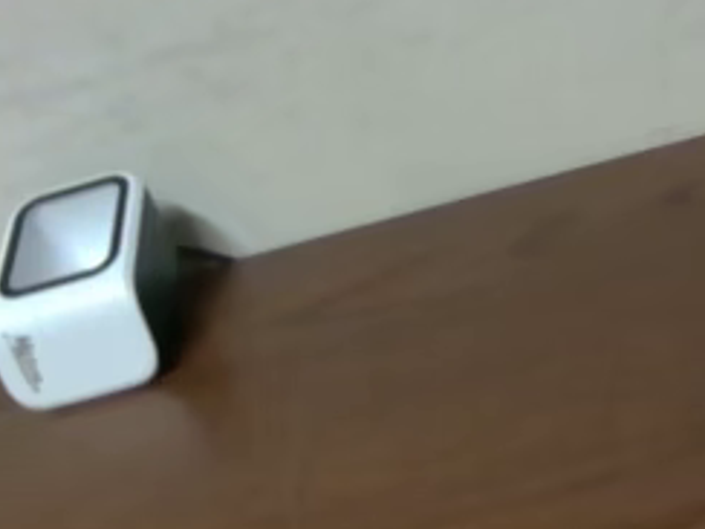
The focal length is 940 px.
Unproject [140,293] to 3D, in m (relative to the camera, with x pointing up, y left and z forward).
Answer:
(-0.015, 0.105, 0.499)

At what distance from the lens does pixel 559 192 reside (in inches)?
22.18

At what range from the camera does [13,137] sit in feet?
2.026

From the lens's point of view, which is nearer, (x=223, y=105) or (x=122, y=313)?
(x=122, y=313)

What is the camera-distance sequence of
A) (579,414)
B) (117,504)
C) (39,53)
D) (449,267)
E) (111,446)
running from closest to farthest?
(579,414) → (117,504) → (111,446) → (449,267) → (39,53)

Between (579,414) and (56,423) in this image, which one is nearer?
(579,414)

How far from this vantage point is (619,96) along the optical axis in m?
0.560

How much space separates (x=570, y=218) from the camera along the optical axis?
1.747 ft

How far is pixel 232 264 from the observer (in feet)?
2.071

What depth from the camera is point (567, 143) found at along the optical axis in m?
0.577

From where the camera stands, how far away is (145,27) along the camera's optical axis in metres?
0.573

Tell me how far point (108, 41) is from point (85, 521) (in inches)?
11.23

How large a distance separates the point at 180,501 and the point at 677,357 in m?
0.225

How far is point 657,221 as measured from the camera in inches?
19.53

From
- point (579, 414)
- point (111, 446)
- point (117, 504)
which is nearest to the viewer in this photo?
point (579, 414)

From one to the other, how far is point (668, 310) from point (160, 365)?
265 mm

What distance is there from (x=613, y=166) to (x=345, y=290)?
186 mm

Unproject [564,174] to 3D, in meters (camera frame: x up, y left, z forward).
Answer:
(0.057, -0.136, 0.588)

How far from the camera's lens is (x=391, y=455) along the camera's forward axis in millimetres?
398

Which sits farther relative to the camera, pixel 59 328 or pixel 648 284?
pixel 59 328

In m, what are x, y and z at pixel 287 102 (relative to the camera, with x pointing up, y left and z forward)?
(0.098, 0.037, 0.584)

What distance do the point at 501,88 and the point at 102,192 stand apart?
0.238 m
